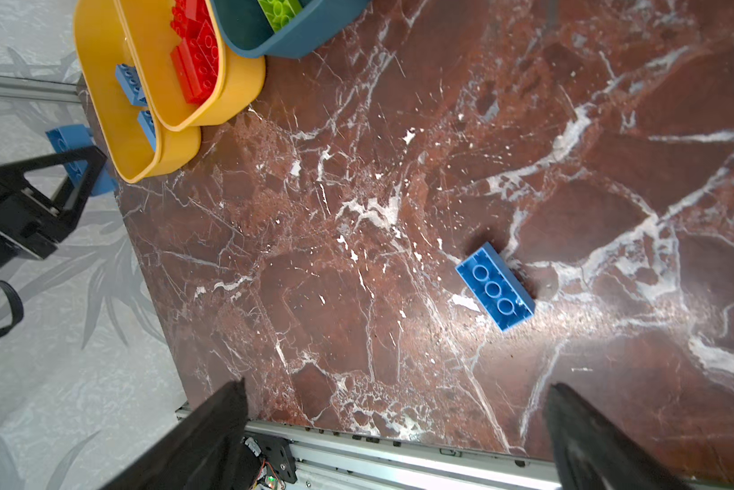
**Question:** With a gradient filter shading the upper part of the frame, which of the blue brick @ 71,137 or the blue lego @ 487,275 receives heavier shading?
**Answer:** the blue brick

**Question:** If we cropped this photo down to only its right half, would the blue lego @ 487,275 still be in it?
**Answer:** yes

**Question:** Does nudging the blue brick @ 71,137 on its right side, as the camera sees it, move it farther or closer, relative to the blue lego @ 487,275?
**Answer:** farther

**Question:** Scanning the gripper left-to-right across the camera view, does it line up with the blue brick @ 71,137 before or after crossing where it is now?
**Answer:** before

